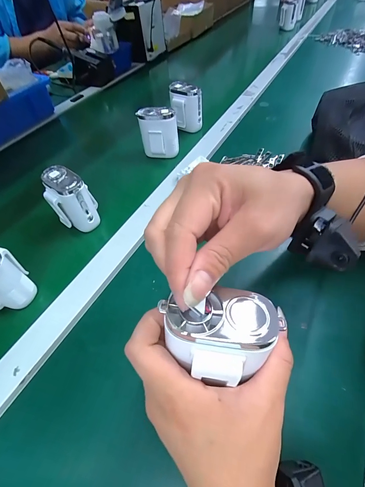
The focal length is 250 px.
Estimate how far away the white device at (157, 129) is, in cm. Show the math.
Endpoints: (157, 107), (157, 158)
Physical size ~ 9.5 cm
Size in pixels = 158 - 107 = 51 px
Depth = focal length * physical size / size in pixels = 250 * 9.5 / 51 = 46.6 cm
